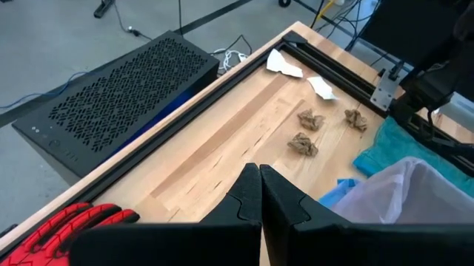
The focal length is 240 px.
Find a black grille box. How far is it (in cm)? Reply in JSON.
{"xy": [118, 96], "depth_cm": 72.0}
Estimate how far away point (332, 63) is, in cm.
69.8
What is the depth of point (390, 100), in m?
0.65
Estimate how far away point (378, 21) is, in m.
2.03
